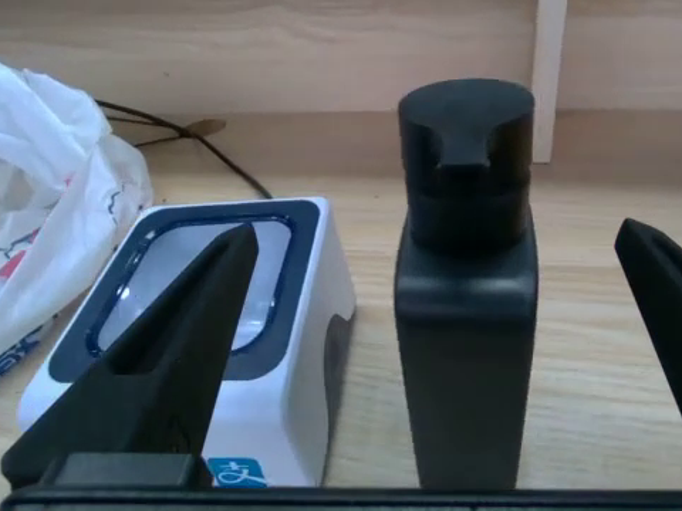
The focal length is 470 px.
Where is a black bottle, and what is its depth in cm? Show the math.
Position in the image: (466, 267)
Opposite edges: (395, 284), (536, 284)
Size in pixels = 536 - 395 = 141 px
True size ≈ 3.3 cm
Distance = focal length * true size / size in pixels = 470 * 3.3 / 141 = 11.0 cm
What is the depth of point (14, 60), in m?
0.527
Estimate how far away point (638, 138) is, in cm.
36.6
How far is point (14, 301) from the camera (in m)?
0.237
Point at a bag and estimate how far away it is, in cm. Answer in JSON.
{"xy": [68, 203], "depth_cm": 27.8}
